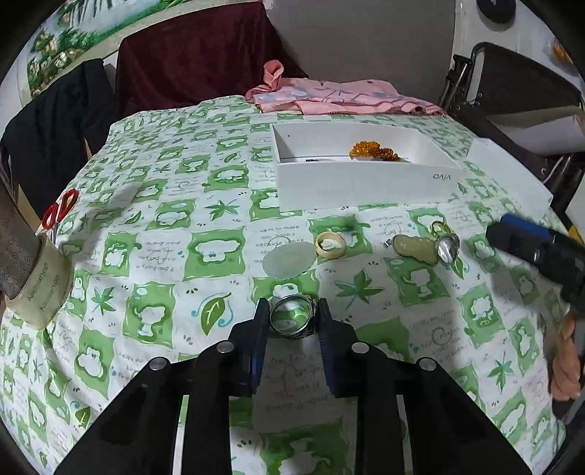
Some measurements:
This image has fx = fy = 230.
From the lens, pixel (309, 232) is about 17.2 centimetres away.
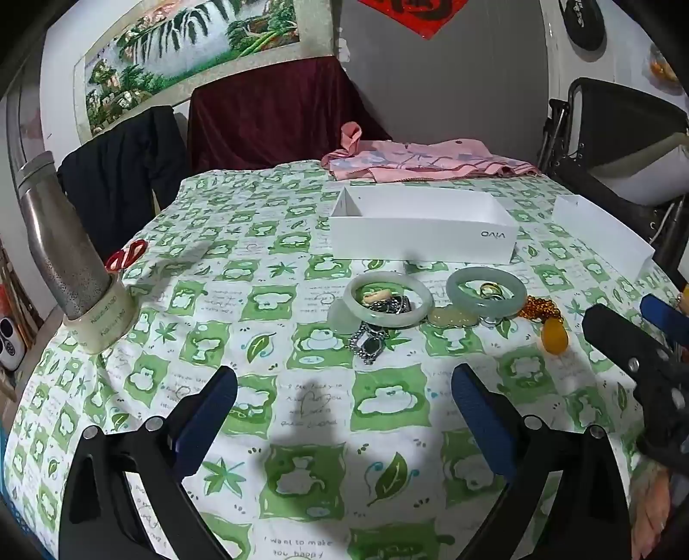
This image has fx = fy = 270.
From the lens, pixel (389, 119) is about 71.7 centimetres away.
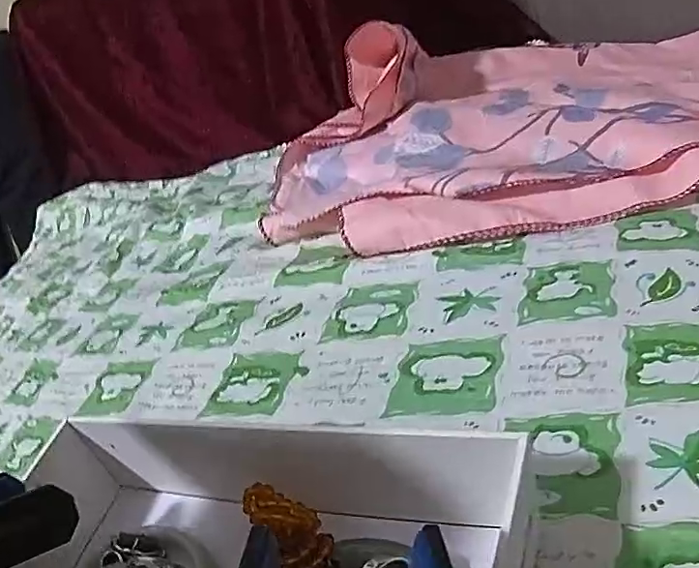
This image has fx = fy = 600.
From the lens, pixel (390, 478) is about 17.1 centimetres away.
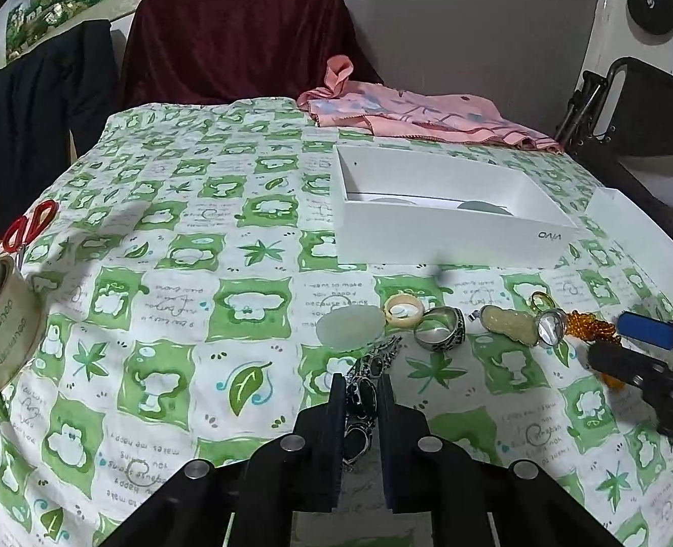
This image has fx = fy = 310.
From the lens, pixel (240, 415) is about 12.2 centimetres away.
